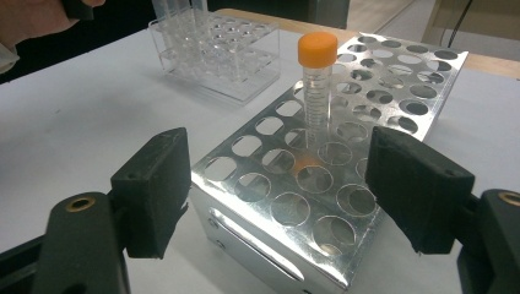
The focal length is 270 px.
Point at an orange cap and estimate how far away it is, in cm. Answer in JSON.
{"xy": [317, 43], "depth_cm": 13.7}
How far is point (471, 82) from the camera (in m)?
0.33
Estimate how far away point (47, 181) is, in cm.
25.6
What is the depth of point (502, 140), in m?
0.26
